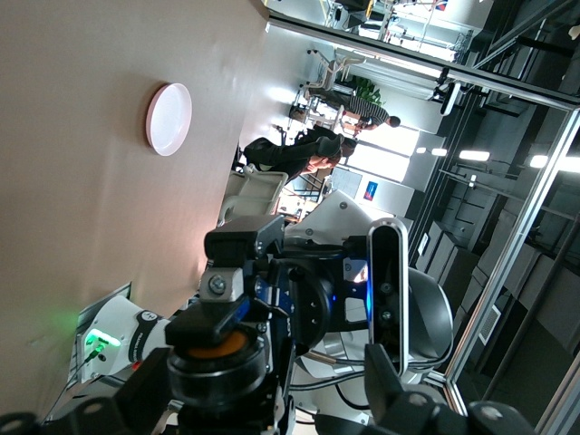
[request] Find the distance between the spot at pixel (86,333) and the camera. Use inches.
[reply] approximately 34.3 in
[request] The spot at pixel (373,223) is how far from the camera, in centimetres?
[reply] approximately 24.7 cm
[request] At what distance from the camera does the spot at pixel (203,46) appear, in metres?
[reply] approximately 0.984 m
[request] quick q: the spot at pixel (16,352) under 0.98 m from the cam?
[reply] yes
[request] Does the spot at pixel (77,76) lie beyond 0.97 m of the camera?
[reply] no
